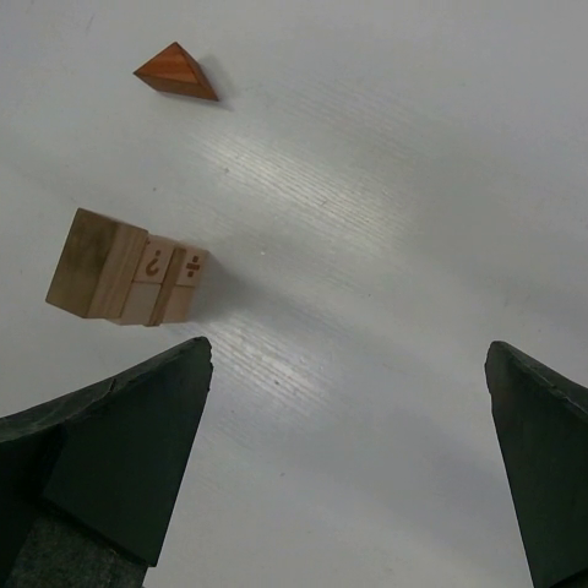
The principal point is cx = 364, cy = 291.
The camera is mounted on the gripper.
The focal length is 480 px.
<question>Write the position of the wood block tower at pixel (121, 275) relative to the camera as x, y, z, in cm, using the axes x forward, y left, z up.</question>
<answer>(28.9, 14.7, 1.0)</answer>
